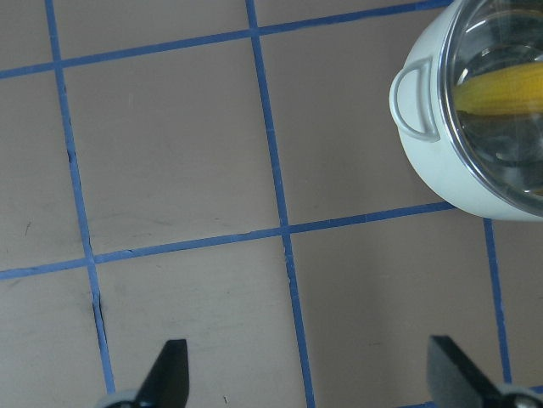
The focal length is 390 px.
Taking depth into account, the spot at pixel x=517, y=206 and the spot at pixel x=166, y=93 are 38.6 cm apart.
From the camera's viewpoint, the farther of the spot at pixel x=92, y=99 and the spot at pixel x=491, y=33 is the spot at pixel x=92, y=99.
Between the spot at pixel x=491, y=33 and the spot at pixel x=387, y=318, the distance is 33.2 cm.
From the lens, the spot at pixel x=517, y=206 is about 33.2 cm away.
The distance of the spot at pixel x=92, y=99 from the spot at pixel x=420, y=59 is about 37.1 cm.
Of the spot at pixel x=420, y=59 and the spot at pixel x=387, y=318, the more distant from the viewpoint is the spot at pixel x=387, y=318.
The spot at pixel x=166, y=93 lies at roughly 46.9 cm from the camera.
